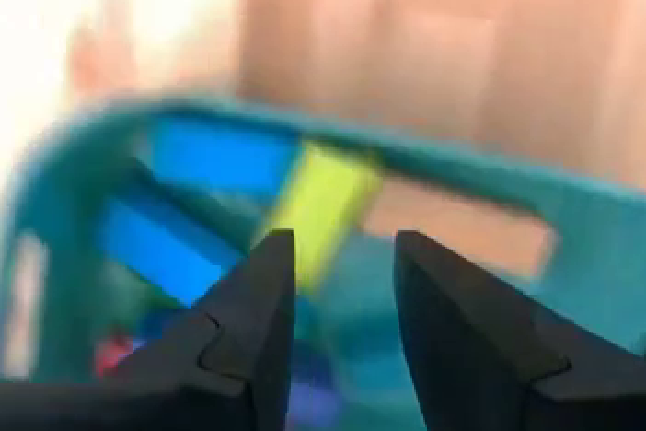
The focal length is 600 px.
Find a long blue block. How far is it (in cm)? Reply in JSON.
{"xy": [225, 155], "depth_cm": 19.5}
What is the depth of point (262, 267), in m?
0.087
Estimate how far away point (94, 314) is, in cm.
22.4
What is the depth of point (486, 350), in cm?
6.7
